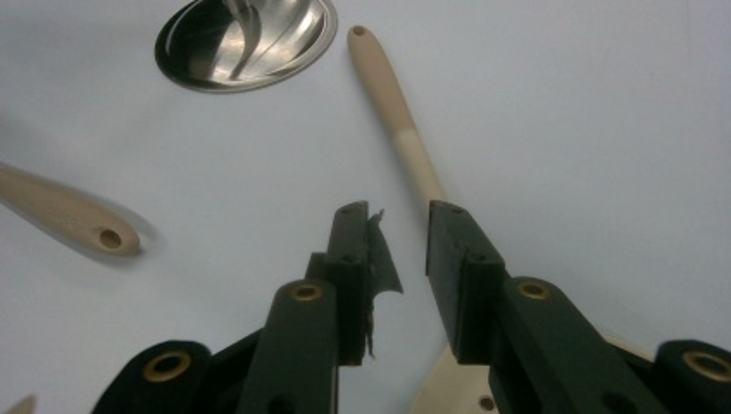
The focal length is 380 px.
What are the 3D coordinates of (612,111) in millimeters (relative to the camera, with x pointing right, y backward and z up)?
(160, -240, 62)

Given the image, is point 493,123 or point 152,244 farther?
point 493,123

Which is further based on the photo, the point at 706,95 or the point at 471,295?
the point at 706,95

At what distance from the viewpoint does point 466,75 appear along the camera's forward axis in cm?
26.5

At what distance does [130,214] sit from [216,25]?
175 mm

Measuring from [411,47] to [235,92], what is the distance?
13.5 cm

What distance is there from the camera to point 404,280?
0.623ft

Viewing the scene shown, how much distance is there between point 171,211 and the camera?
220mm

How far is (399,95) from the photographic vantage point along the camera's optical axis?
244 mm

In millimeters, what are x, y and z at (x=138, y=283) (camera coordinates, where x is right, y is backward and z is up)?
(-120, -198, -41)

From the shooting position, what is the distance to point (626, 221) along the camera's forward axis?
7.83 inches

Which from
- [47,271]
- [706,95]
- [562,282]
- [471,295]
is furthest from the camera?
[706,95]

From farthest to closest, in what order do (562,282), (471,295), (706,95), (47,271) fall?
(706,95), (47,271), (562,282), (471,295)

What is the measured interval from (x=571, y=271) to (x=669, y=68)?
0.591ft

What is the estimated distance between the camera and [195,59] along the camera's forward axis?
0.287 meters

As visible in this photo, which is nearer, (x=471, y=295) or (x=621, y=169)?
(x=471, y=295)

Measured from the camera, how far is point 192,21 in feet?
1.016

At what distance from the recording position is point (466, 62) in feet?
0.894

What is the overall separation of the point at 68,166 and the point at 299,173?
156mm

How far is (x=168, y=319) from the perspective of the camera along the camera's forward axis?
7.36 inches

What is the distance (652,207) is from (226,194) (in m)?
0.240

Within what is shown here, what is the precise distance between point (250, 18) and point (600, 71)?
0.868ft

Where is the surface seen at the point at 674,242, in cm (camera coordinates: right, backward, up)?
(16.0, -19.1, -1.8)
